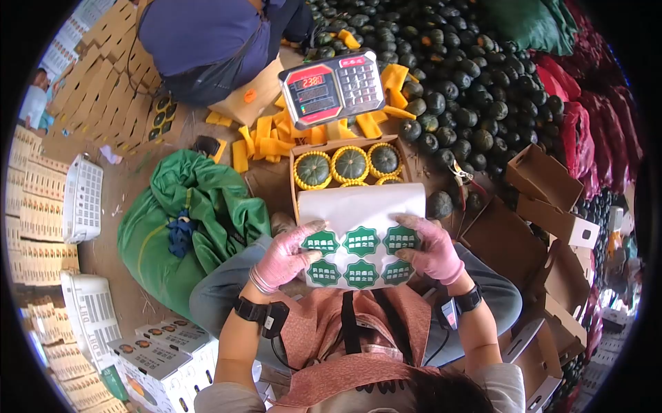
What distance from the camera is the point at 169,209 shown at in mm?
605

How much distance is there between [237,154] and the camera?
2.576 ft

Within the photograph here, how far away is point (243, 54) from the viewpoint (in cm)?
46.2

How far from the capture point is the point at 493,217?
2.243 ft

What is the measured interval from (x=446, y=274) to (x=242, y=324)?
1.123ft

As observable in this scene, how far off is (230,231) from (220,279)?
10.86 inches

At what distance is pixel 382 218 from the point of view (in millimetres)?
320

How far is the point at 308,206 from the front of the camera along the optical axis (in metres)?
0.347

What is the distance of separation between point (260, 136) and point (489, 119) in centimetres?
96.7

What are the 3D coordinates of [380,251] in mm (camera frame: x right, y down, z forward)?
(89, 69, 338)

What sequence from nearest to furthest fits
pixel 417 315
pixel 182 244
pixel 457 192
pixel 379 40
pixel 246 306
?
1. pixel 246 306
2. pixel 417 315
3. pixel 182 244
4. pixel 457 192
5. pixel 379 40

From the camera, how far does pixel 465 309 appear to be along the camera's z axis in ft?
0.875

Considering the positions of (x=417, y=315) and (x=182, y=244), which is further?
(x=182, y=244)

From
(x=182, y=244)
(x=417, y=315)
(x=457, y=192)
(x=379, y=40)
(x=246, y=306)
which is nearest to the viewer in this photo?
(x=246, y=306)

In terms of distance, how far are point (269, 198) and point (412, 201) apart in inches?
23.90

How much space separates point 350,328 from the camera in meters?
0.391

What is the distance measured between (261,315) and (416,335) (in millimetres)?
339

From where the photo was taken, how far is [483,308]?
0.259m

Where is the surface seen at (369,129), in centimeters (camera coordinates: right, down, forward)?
(16.8, -31.2, 77.2)

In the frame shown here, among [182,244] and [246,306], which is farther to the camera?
[182,244]

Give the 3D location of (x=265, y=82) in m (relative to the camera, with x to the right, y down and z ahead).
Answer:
(-0.246, -0.511, 0.718)

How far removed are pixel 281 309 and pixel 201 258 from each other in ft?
1.172
